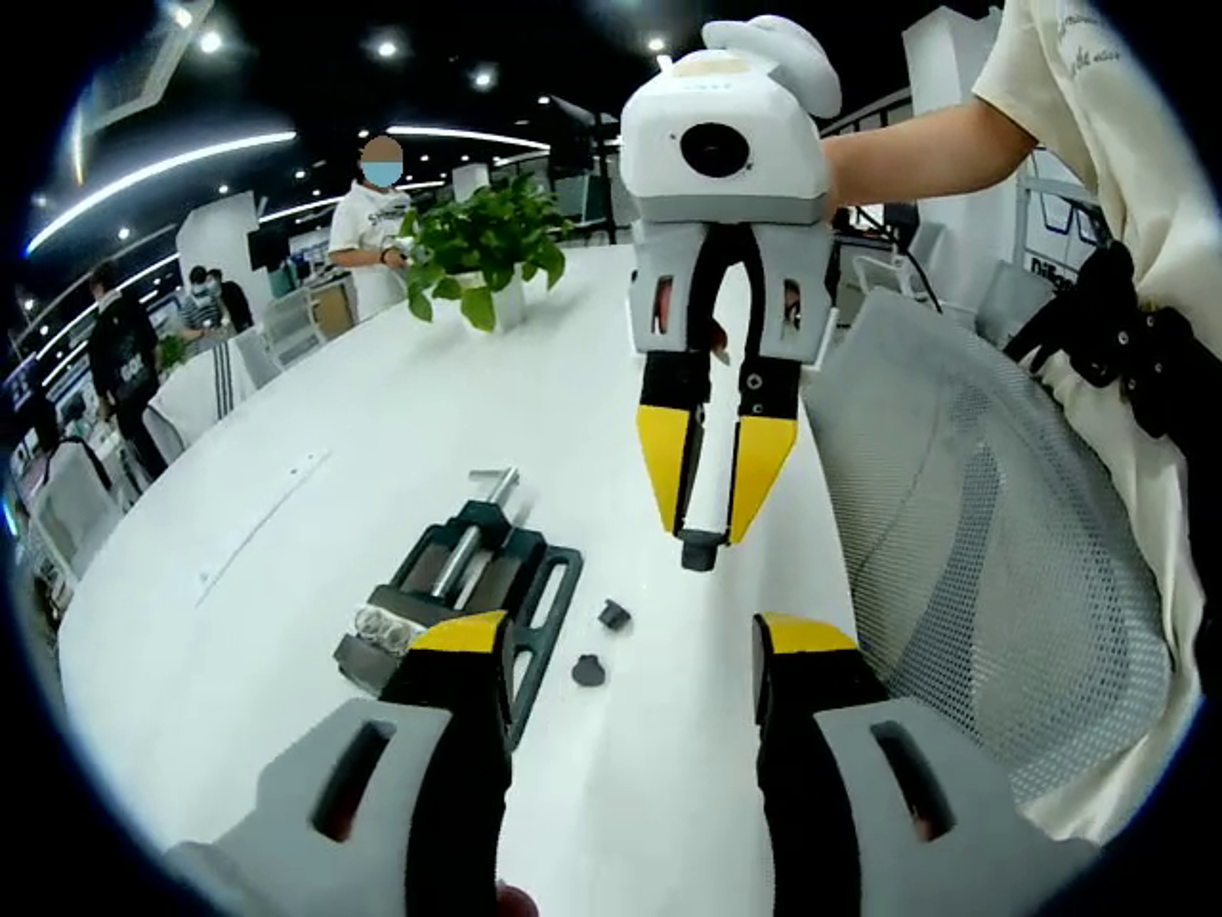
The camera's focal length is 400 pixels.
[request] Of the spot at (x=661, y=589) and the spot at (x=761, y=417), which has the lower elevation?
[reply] the spot at (x=661, y=589)
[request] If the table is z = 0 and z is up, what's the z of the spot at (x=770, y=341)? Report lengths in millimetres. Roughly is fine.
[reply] around 169 millimetres
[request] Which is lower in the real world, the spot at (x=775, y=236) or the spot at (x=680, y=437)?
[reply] the spot at (x=680, y=437)
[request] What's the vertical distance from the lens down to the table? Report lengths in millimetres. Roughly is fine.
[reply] around 219 millimetres
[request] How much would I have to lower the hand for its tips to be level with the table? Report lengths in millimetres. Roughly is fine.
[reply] around 106 millimetres
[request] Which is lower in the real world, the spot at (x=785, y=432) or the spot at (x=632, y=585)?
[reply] the spot at (x=632, y=585)
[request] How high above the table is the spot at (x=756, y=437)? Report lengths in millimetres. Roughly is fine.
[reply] around 142 millimetres
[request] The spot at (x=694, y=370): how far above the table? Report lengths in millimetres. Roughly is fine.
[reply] around 156 millimetres
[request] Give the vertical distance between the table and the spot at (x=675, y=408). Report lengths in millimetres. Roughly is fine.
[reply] around 146 millimetres
